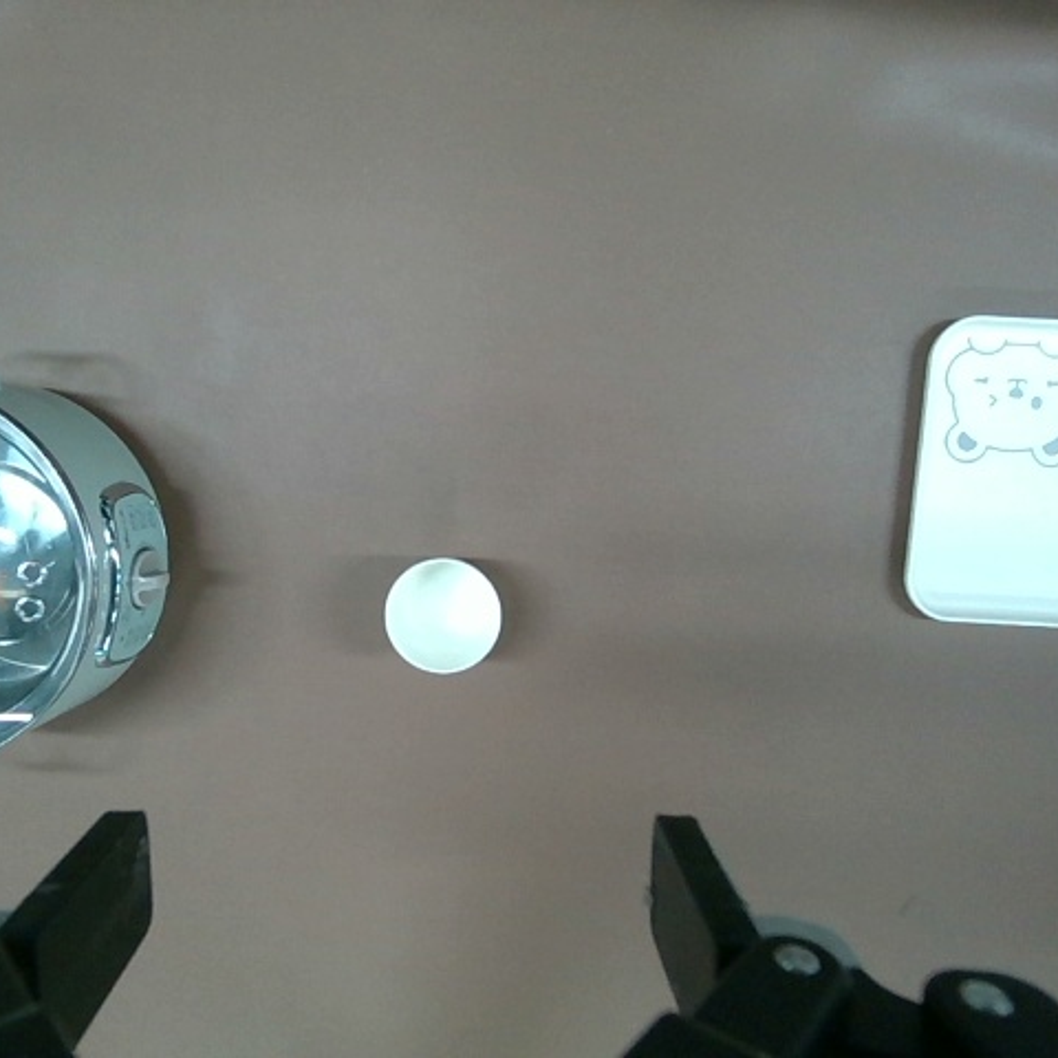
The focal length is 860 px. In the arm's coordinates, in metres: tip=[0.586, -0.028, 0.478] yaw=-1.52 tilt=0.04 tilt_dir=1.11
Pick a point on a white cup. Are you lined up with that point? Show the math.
White cup: at (444, 605)
Where the gripper would land: (462, 590)
Error right in the picture ≈ -0.013 m
Error up in the picture ≈ -0.010 m
Picture right, in the arm's axes = (cos(yaw), sin(yaw)) = (cos(-1.52), sin(-1.52)) = (0.051, -0.999)
Picture up, in the arm's axes = (-sin(yaw), cos(yaw)) = (0.999, 0.051)
Move = error right * picture right + error up * picture up = -0.013 * (0.051, -0.999) + (-0.010) * (0.999, 0.051) = (-0.011, 0.012) m
Target = tip + move = (0.586, -0.028) + (-0.011, 0.012) = (0.575, -0.016) m
Distance to move = sqrt((-0.011)^2 + 0.012^2) = 0.016 m
Lined up (within 0.02 m)? 0.016 < 0.02, so yes
